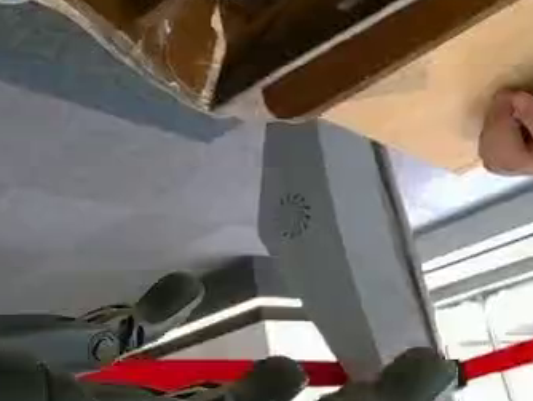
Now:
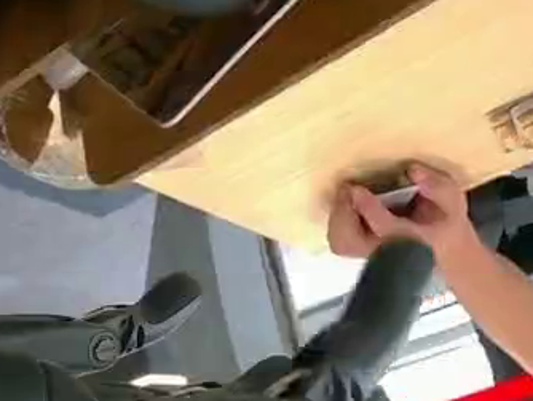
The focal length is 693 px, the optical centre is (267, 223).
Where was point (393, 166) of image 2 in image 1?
out of view
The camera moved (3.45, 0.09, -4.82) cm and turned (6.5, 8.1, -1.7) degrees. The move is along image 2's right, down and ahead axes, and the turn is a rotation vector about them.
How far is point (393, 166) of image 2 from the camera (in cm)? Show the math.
Same point in image 1: out of view, so can't triangulate
Depth by eye ≈ 55.7 cm
